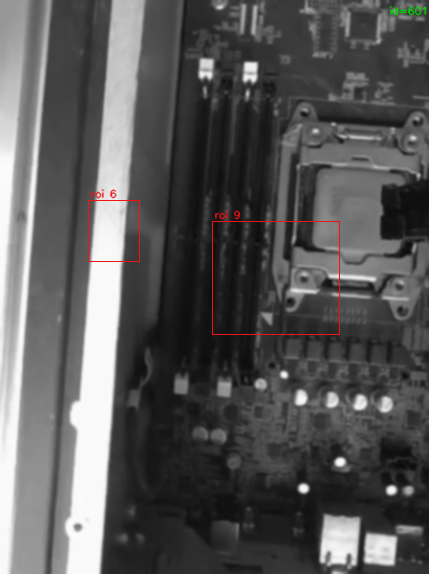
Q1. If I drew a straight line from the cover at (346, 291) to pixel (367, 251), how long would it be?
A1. 2.1 cm

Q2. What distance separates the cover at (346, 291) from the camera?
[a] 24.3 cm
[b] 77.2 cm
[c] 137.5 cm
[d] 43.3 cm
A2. [a] 24.3 cm

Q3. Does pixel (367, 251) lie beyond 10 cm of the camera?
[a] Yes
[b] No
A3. [a] Yes

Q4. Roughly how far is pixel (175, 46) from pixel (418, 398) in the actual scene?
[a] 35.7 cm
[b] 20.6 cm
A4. [b] 20.6 cm

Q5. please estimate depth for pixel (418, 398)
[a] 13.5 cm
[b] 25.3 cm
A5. [b] 25.3 cm

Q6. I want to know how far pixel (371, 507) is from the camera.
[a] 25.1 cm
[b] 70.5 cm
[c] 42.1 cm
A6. [a] 25.1 cm

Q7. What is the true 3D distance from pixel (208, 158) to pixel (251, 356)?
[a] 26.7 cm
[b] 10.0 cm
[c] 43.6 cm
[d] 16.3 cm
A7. [b] 10.0 cm

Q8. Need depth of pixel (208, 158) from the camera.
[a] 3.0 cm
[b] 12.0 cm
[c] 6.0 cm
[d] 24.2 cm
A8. [d] 24.2 cm

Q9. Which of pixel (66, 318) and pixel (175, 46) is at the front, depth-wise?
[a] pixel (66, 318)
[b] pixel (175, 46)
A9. [a] pixel (66, 318)

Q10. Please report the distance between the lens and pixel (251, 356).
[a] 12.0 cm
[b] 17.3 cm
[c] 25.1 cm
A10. [c] 25.1 cm

